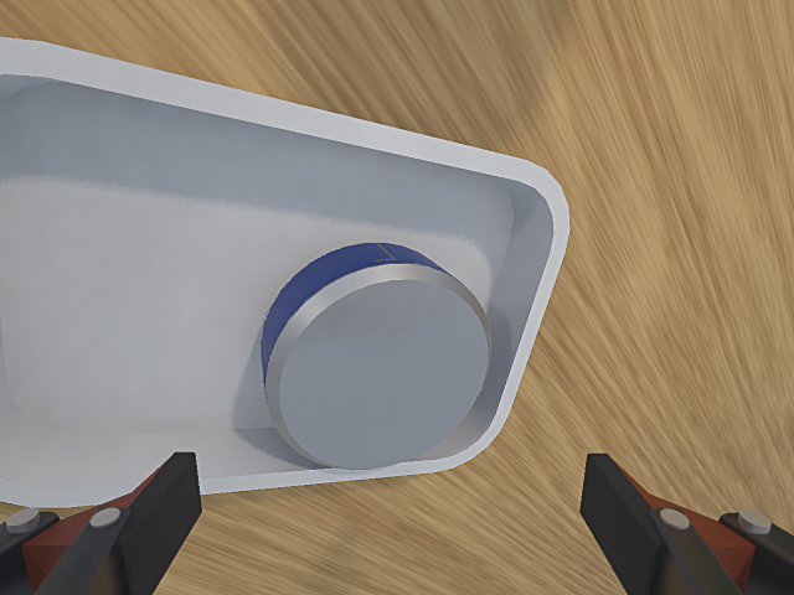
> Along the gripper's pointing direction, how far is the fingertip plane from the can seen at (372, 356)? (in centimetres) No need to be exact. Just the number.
4
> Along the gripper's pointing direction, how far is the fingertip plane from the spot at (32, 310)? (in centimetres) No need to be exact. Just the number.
4
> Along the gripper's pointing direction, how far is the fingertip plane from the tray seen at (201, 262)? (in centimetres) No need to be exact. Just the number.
6
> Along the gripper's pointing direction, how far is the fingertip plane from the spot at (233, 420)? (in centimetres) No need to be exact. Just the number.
7
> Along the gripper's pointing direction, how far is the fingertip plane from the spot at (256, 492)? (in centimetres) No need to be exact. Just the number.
8
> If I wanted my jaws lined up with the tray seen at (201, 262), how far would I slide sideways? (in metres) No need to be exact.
left: 0.07
